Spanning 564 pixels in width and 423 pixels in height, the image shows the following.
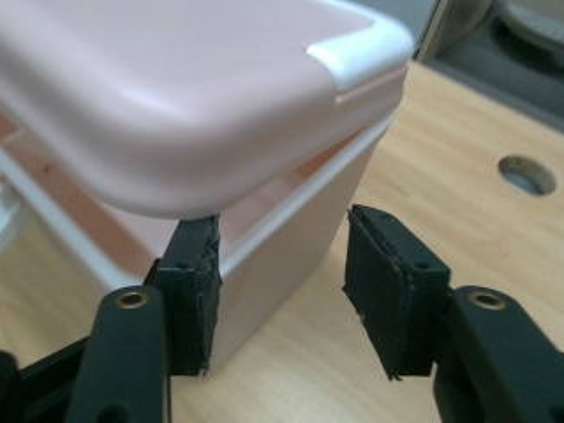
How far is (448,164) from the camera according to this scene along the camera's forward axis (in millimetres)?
360

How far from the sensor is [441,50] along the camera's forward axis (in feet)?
5.328

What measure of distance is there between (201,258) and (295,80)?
0.172ft

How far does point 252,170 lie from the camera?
98 millimetres

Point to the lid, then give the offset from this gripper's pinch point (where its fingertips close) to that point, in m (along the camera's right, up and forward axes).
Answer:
(143, 97), offset (-0.030, 0.033, -0.031)

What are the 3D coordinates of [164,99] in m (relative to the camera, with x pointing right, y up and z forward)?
(-0.026, 0.024, 0.082)

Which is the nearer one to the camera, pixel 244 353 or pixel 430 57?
pixel 244 353

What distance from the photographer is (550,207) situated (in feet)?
1.122

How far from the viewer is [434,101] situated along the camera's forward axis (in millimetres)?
419

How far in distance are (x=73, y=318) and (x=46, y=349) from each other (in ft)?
0.075

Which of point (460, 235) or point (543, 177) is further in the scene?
point (543, 177)

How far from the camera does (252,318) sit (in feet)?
0.685

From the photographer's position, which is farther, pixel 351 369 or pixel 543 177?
pixel 543 177

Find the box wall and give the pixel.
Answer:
(293, 230)

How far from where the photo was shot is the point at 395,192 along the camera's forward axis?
331 mm

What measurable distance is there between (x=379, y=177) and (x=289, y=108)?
10.12 inches

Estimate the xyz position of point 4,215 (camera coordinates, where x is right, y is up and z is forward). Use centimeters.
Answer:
(-14.4, -0.2, 18.6)

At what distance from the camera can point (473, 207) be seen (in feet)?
1.088

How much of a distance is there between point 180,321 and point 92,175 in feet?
0.142
